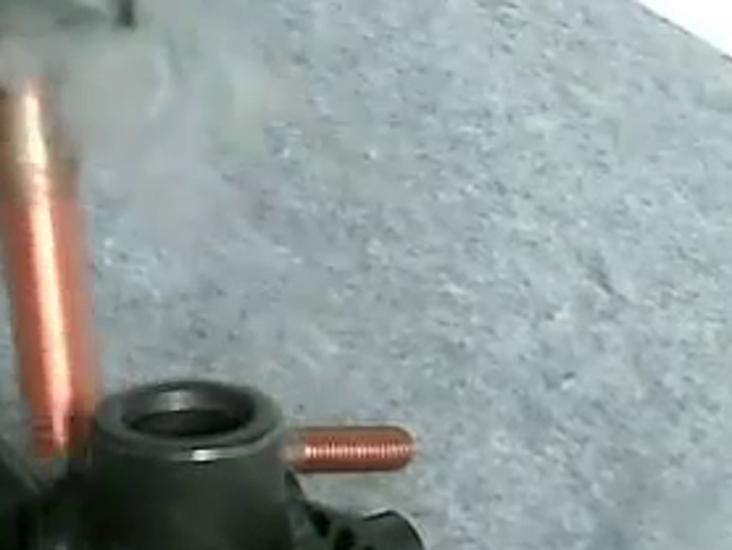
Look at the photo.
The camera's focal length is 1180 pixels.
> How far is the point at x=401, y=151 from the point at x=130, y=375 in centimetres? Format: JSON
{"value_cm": 12.6}
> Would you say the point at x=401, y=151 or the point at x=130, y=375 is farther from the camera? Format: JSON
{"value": "point at x=401, y=151"}
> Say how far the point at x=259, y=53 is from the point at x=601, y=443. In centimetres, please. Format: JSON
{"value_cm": 15.3}
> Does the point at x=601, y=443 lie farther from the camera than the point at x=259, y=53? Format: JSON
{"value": false}
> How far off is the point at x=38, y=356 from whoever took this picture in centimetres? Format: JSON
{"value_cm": 12.3}
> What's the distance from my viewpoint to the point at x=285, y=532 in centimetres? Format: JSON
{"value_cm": 11.5}
